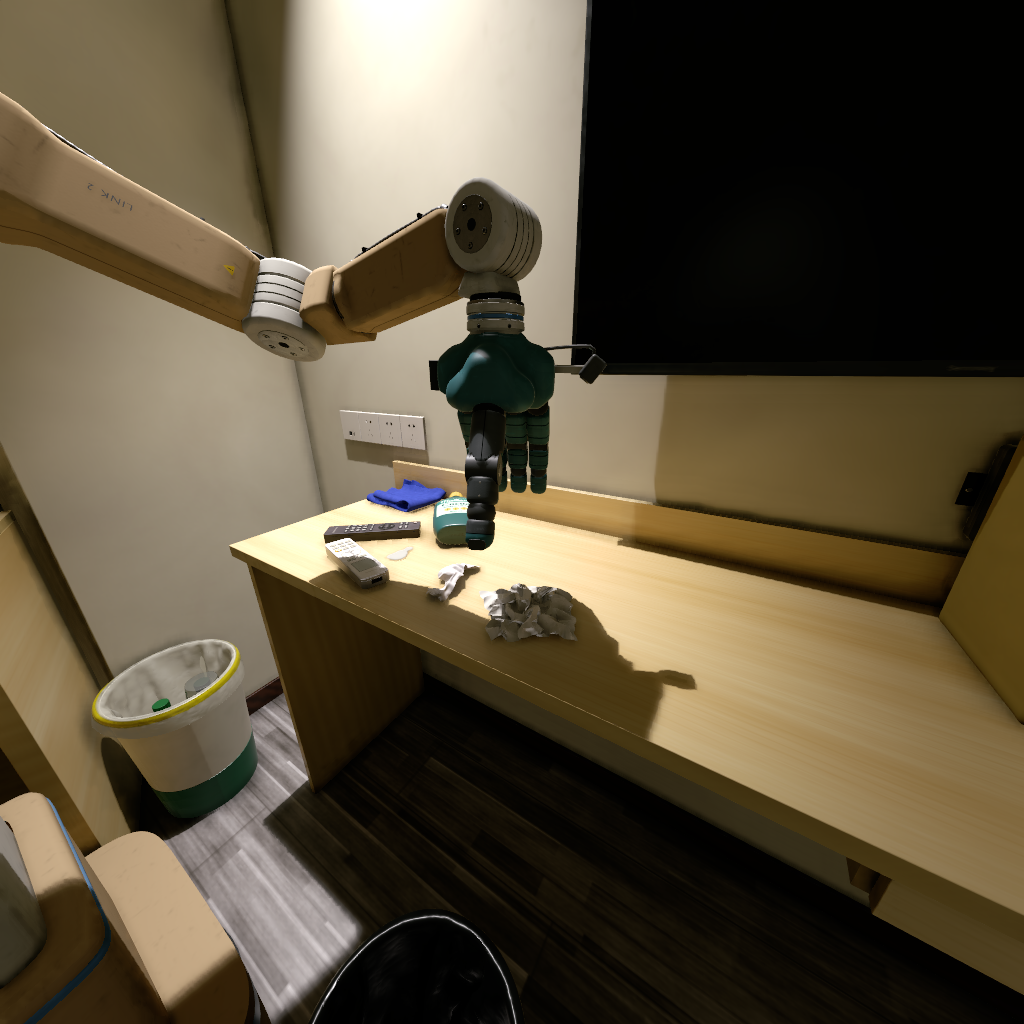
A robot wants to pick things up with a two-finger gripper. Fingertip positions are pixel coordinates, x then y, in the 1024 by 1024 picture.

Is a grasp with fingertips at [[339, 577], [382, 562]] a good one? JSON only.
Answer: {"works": true}

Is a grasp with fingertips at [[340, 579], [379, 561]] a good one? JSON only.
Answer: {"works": true}

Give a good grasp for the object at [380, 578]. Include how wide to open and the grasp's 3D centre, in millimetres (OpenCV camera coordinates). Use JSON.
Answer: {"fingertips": [[324, 566], [375, 554]], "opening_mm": 86, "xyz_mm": [-290, 87, 692]}

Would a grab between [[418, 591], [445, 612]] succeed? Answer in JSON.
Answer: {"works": false, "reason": "slips"}

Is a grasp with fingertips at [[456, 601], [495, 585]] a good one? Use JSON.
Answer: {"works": false, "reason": "misses"}

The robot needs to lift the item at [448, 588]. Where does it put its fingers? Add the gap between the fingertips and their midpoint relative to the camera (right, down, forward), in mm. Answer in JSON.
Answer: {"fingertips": [[428, 598], [465, 572]], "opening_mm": 90, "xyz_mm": [-101, 115, 609]}

